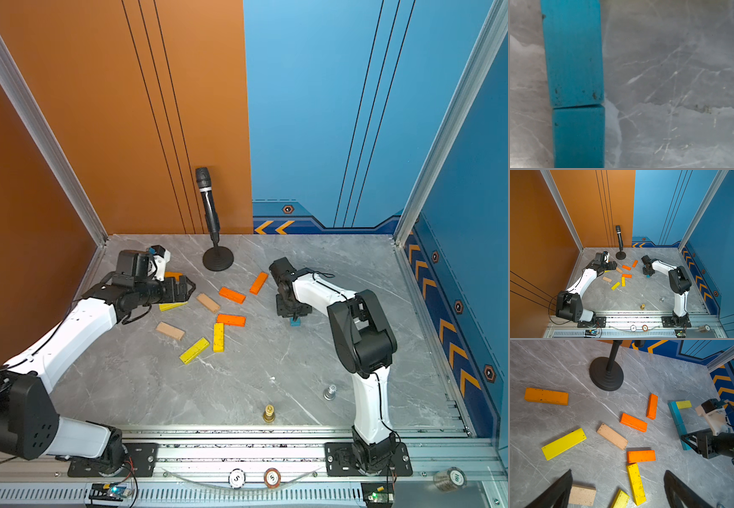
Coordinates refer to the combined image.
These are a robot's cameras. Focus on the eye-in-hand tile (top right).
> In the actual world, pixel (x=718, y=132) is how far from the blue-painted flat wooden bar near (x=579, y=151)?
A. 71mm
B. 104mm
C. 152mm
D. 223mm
B
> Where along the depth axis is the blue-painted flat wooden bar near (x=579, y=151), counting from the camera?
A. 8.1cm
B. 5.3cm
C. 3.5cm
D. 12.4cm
A
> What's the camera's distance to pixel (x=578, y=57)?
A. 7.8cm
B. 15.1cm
A
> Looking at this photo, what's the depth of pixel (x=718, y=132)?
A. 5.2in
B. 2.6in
A
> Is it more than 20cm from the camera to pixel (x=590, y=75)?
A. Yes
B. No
B
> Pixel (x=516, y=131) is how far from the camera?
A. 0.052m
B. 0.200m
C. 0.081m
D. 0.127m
C
